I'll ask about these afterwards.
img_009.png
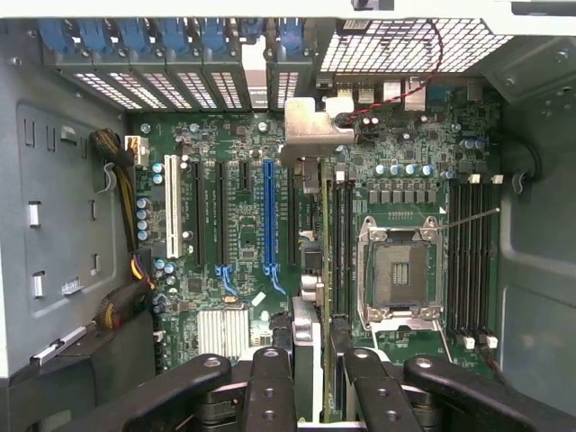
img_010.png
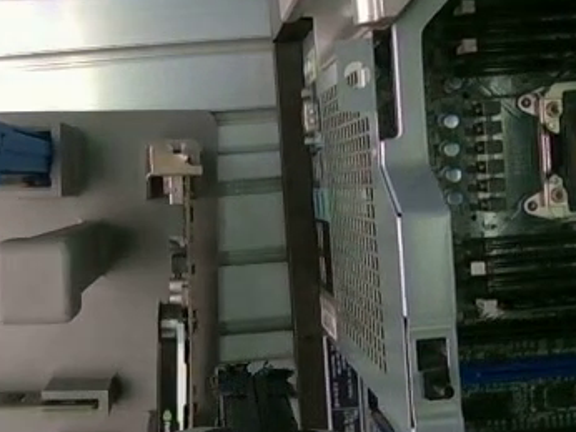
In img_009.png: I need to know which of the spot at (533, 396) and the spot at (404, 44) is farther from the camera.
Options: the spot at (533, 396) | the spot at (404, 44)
the spot at (533, 396)
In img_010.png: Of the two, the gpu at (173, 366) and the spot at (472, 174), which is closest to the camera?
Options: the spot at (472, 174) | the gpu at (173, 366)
the gpu at (173, 366)
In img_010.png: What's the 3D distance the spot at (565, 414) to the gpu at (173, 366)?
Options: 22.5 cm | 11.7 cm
22.5 cm
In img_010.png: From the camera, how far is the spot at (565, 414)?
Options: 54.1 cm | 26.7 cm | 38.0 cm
38.0 cm
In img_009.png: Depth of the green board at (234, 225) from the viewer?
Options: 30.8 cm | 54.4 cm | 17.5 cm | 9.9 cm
30.8 cm
